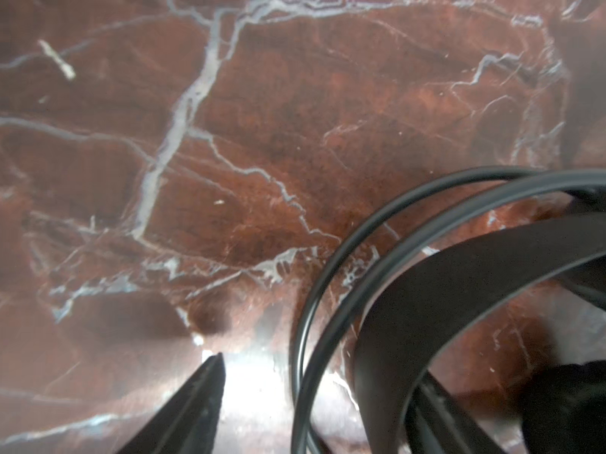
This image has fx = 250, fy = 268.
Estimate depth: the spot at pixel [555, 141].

13.2 centimetres.

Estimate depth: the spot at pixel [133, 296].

10.1 centimetres.

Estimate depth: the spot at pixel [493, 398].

15.3 centimetres.

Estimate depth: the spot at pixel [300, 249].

11.2 centimetres.

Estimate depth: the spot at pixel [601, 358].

16.9 centimetres.

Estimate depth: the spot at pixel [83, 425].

10.4 centimetres.

